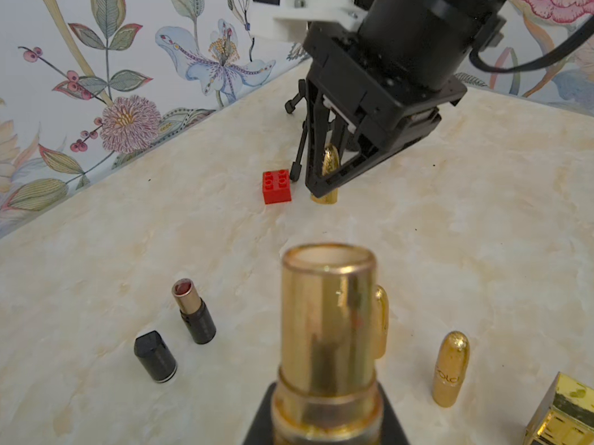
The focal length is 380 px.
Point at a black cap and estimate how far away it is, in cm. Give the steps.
Pixel: (152, 351)
Edges: (142, 336), (169, 379)
Size in pixels = √((169 − 142)² + (379 − 336)²) = 51 px
Physical size ≈ 4.2 cm
Depth = focal length × physical size / size in pixels = 380 × 4.2 / 51 = 31.3 cm
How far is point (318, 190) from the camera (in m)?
0.251
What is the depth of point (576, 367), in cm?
29.1
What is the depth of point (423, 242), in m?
0.394
